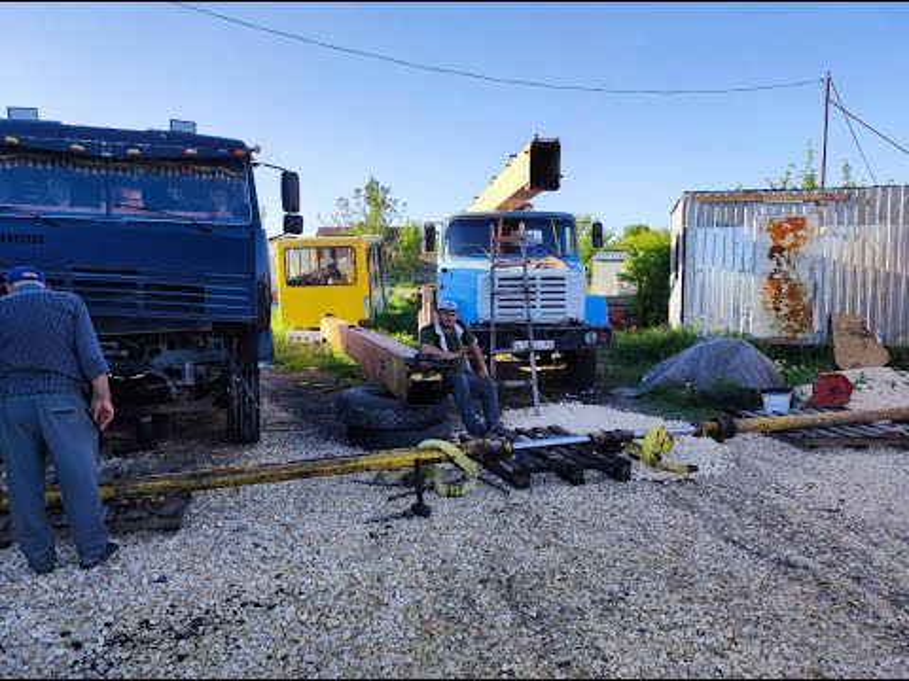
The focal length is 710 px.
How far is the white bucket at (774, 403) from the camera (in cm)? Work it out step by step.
Edge pixels: (761, 400), (791, 400)
Physical size ≈ 31.5 cm
Size in the image = 791 − 761 = 30 px
Distance = focal length × physical size ÷ size in the image = 710 × 31.5 ÷ 30 = 745.5 cm
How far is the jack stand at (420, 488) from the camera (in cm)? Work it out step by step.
Edge pixels: (423, 461), (418, 516)
Physical size ≈ 35.5 cm
Size in the image = √((423 − 418)² + (516 − 461)²) = 55 px
Distance = focal length × physical size ÷ size in the image = 710 × 35.5 ÷ 55 = 458.3 cm
